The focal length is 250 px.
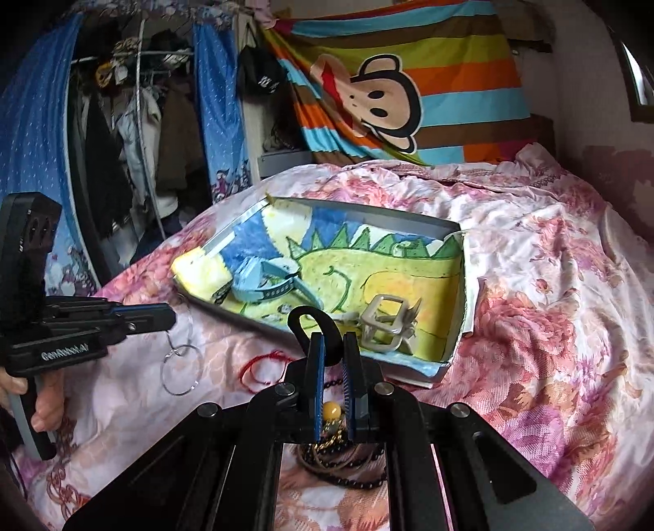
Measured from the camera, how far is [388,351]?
0.201m

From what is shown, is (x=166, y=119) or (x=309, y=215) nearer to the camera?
(x=309, y=215)

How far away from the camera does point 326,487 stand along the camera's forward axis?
11.5 cm

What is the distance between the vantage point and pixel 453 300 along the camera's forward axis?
25.1cm

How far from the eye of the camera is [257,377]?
0.215 meters

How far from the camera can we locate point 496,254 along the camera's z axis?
0.369 metres

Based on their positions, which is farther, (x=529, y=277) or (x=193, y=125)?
(x=193, y=125)

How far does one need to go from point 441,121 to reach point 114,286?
1.650 meters

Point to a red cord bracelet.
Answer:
(261, 368)

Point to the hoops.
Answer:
(180, 368)

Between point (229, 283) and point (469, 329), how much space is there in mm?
296

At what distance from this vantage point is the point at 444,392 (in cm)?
17.3

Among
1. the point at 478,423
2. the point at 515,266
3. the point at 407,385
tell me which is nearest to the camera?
the point at 478,423

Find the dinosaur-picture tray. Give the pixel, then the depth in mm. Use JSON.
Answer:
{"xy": [367, 215], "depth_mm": 391}

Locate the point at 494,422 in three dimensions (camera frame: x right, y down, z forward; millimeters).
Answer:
(121, 107, 129)

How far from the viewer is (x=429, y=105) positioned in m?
1.153

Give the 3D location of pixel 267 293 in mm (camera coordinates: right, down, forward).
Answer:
(-70, 21, 280)

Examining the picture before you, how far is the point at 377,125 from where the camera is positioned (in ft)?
4.140

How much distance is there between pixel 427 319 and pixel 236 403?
0.679ft

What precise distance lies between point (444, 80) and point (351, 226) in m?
1.417
